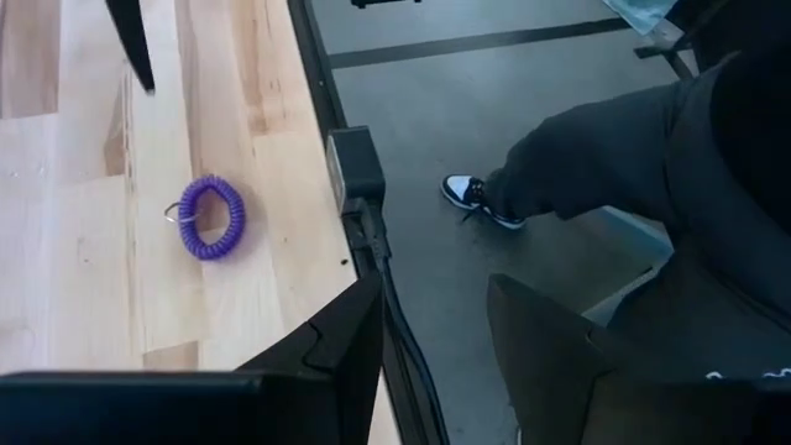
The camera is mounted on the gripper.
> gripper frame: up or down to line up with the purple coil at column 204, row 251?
It's down.
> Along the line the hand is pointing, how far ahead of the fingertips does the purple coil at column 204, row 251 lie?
It's 13.5 cm.
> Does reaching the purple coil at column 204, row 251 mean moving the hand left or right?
Left for the purple coil at column 204, row 251.
